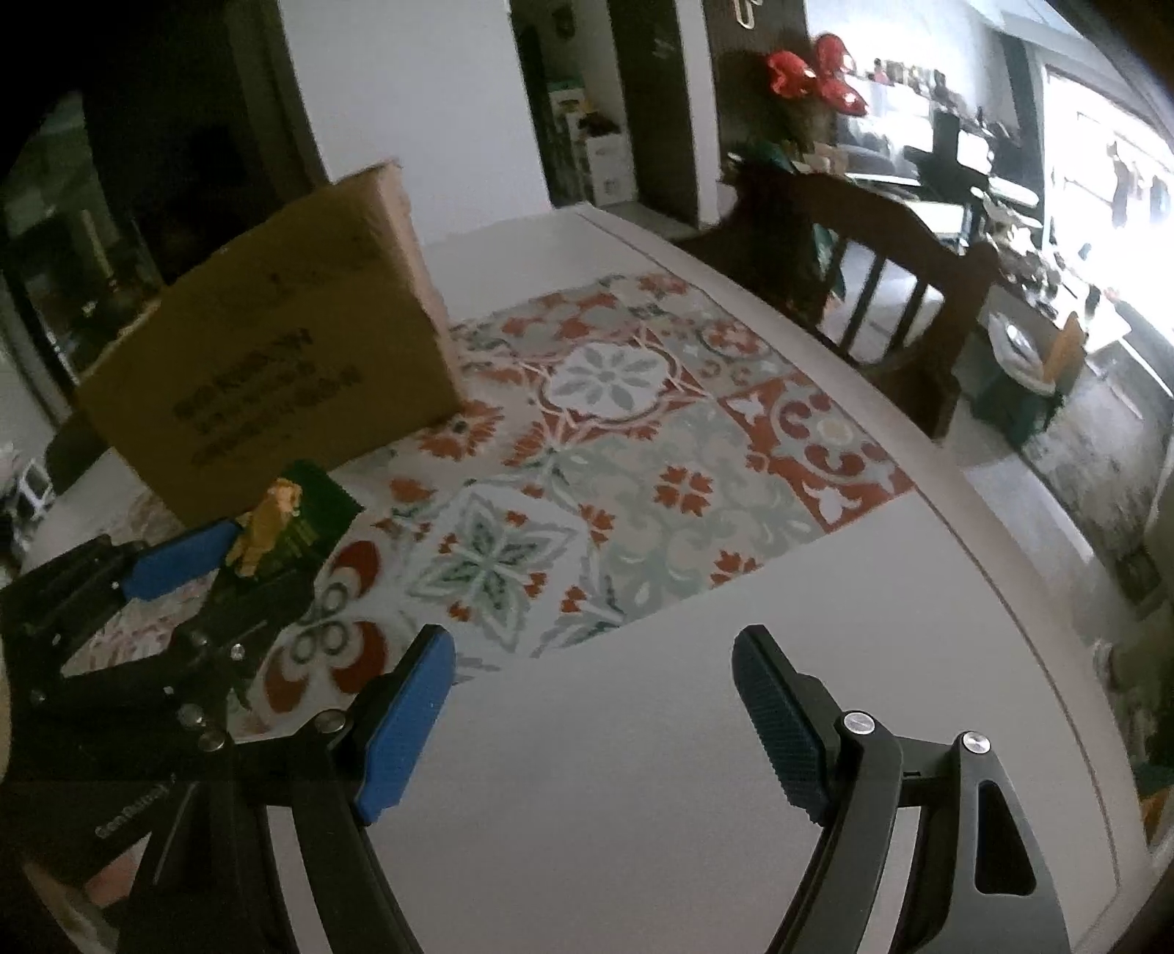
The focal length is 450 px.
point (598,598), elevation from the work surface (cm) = 0.0
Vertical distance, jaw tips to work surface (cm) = 3.3
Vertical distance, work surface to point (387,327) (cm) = 7.1
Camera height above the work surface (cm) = 15.6
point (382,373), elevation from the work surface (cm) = 4.7
